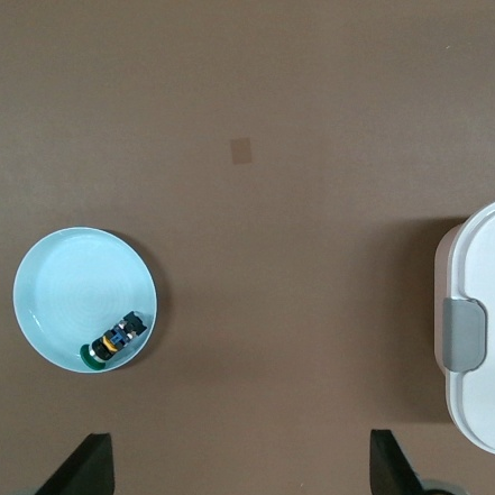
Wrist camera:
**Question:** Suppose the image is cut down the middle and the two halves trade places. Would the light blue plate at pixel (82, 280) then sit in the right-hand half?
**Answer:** Yes

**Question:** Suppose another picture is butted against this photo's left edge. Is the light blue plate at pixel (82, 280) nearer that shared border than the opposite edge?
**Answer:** Yes

